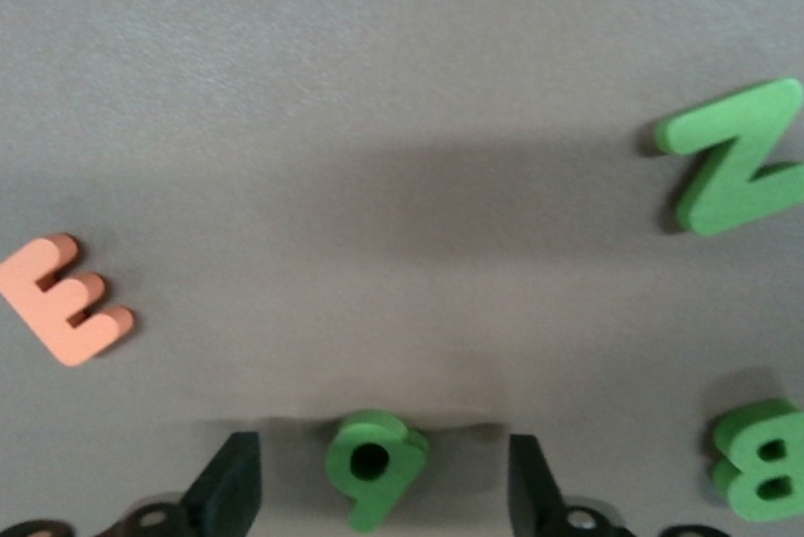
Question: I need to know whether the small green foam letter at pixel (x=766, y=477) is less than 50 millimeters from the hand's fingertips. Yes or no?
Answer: No.

